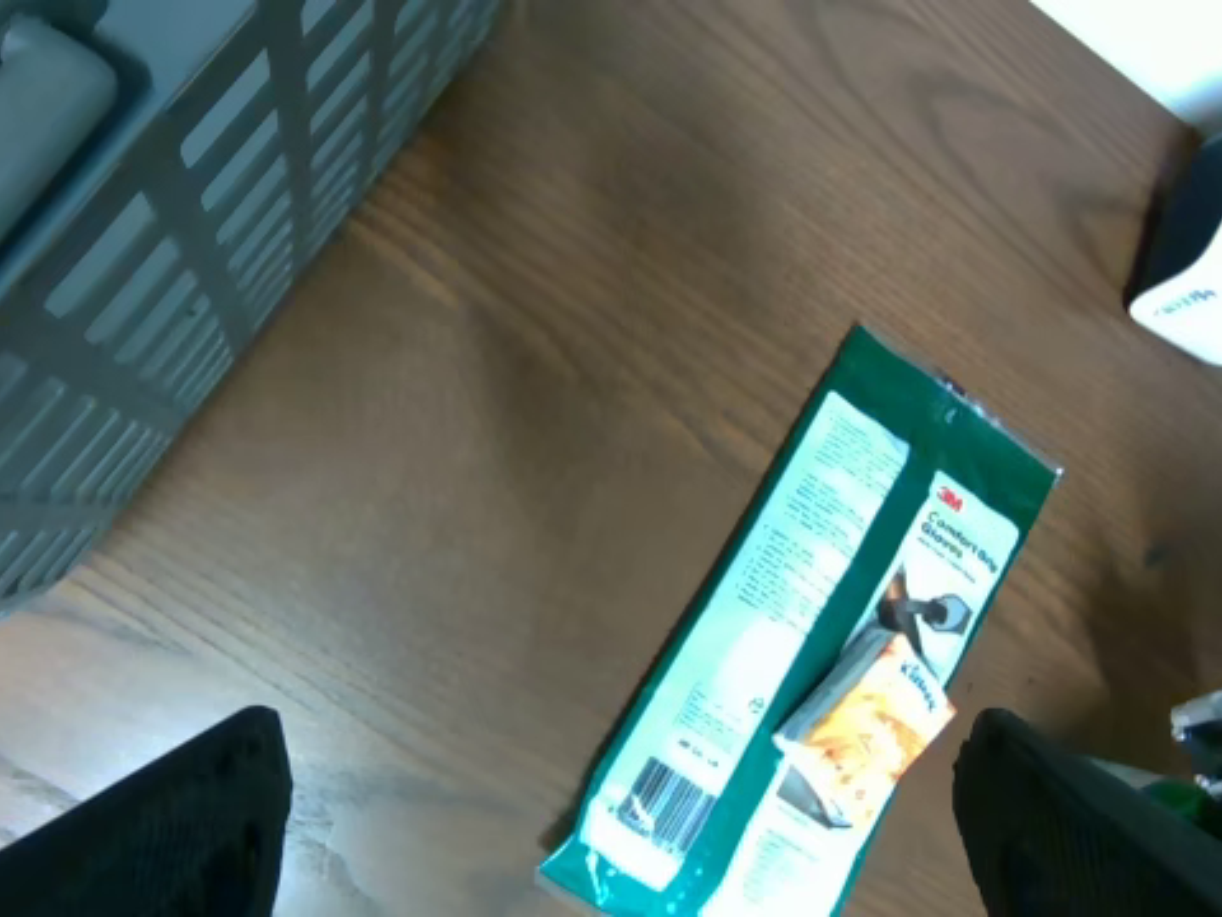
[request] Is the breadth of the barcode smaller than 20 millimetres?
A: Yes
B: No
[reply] B: No
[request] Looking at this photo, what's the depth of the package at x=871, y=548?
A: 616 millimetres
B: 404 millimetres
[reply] B: 404 millimetres
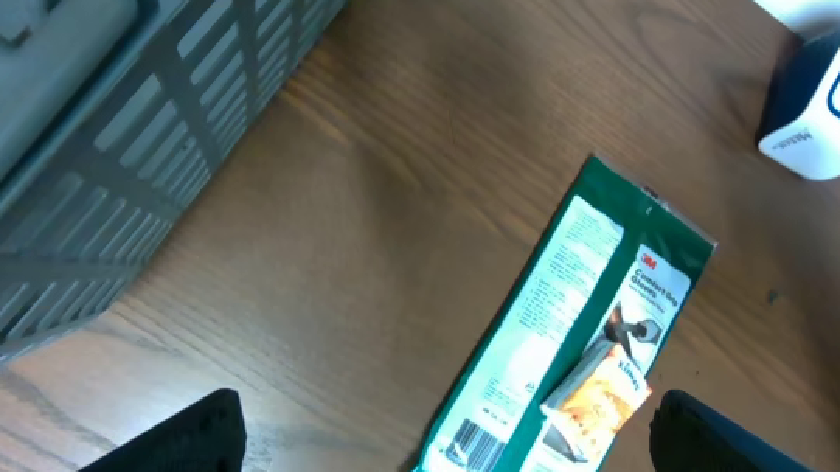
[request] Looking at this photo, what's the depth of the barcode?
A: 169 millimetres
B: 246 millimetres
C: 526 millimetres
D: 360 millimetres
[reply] D: 360 millimetres
